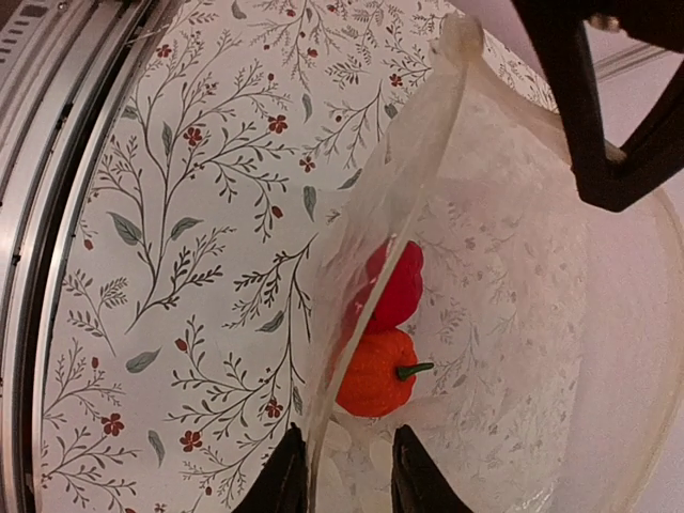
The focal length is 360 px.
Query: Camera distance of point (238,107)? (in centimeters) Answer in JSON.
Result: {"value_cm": 29.4}
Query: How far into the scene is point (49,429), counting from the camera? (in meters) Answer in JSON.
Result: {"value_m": 0.189}
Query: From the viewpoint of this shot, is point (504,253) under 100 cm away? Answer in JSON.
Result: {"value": true}
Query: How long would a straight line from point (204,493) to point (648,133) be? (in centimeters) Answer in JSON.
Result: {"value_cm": 34.4}
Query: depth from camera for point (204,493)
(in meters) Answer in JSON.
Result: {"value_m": 0.237}
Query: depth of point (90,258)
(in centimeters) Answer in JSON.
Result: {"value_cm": 22.5}
